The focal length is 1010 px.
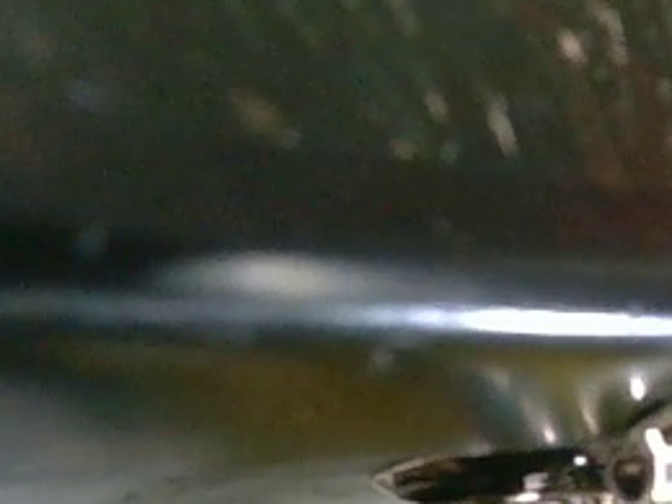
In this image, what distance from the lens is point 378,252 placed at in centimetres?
3.4

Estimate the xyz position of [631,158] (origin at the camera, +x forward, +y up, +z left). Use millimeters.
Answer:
(38, 4, -11)

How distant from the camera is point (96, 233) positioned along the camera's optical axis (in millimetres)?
33

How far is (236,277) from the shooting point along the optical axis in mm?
33

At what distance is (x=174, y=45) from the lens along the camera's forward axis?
0.035 m

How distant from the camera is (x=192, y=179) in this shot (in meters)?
0.034

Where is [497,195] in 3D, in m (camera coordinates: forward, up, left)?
(0.036, 0.002, -0.006)

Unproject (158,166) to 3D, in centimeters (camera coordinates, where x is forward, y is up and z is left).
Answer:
(3.4, 0.3, 0.5)

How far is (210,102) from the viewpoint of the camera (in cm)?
3.5

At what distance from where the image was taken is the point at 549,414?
4.7 centimetres

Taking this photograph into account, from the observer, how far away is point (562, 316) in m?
0.036

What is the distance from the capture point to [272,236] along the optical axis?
0.110 ft
